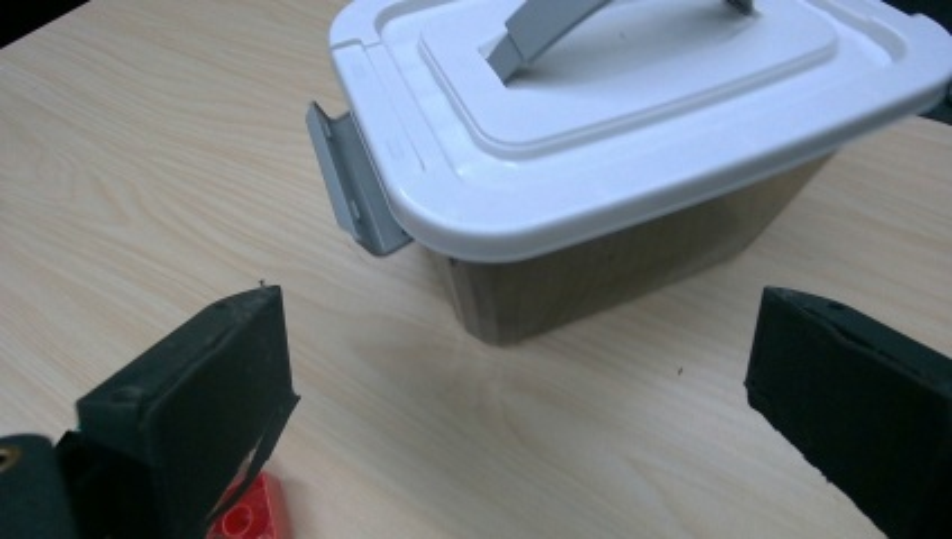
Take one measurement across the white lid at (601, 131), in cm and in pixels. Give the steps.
True span: about 18.5 cm
Edge pixels: (362, 131), (867, 131)
Apparent span = 867 - 362 = 505 px
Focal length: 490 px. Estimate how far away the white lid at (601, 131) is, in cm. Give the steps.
Depth = focal length * true span / apparent span = 490 * 18.5 / 505 = 18.0 cm
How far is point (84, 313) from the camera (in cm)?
30.0
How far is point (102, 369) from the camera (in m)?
0.28
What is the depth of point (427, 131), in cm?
18.0
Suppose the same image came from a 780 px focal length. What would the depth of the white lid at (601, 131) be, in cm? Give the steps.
Depth = focal length * true span / apparent span = 780 * 18.5 / 505 = 28.6 cm
